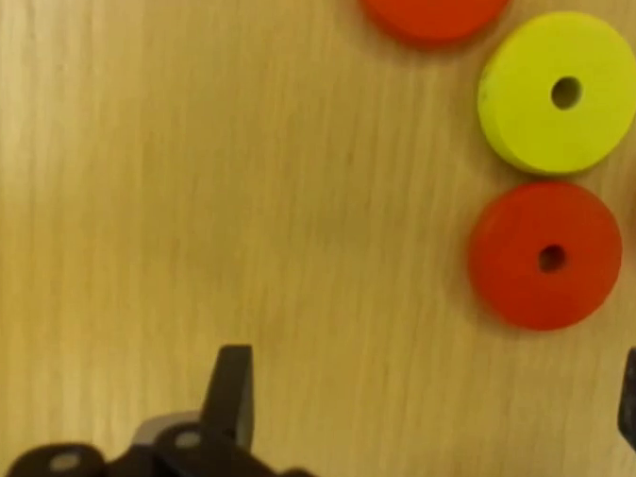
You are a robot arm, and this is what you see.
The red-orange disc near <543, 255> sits 7 inches from the camera.
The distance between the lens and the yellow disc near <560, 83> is 6 inches.
